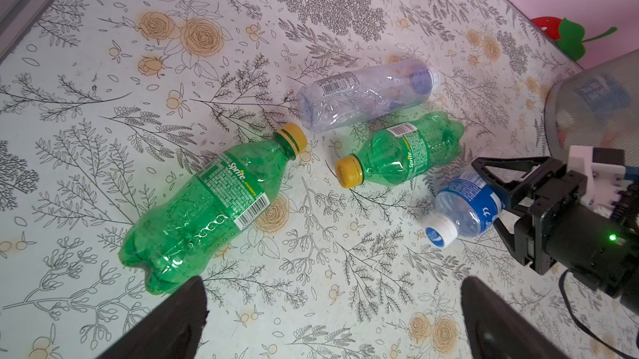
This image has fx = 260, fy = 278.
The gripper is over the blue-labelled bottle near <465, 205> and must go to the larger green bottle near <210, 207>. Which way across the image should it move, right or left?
Left
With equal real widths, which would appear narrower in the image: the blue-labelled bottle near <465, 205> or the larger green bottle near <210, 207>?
The blue-labelled bottle
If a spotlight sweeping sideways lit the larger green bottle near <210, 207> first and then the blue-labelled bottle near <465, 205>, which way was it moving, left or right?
Right
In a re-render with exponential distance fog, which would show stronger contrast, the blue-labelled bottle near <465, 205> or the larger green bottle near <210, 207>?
The larger green bottle
